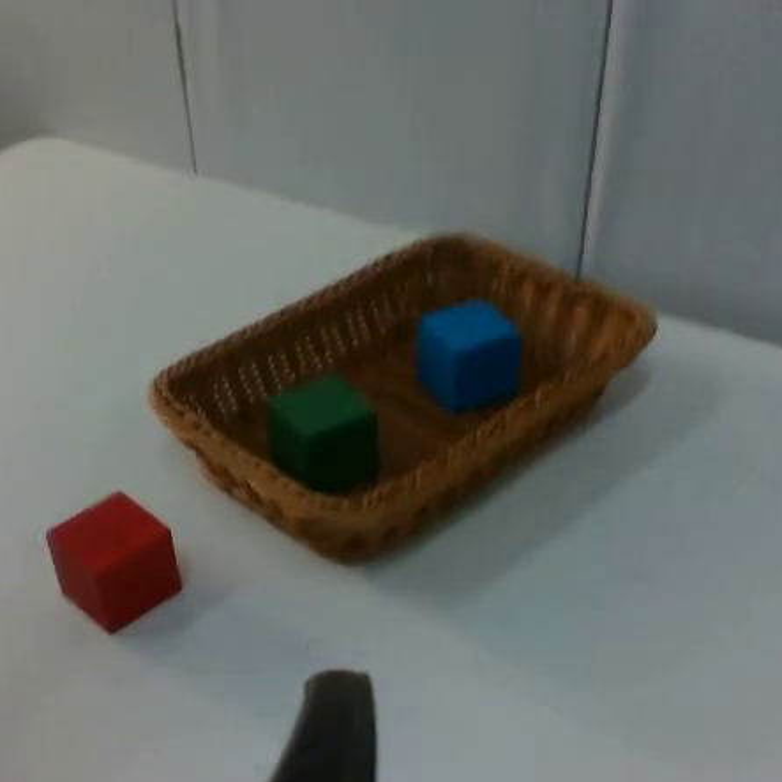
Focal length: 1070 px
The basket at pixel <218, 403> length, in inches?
11.3 in
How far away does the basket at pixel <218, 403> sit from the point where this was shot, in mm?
688 mm
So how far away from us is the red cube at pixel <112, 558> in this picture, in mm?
560 mm
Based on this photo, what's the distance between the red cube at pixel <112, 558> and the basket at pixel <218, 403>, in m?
0.162 m
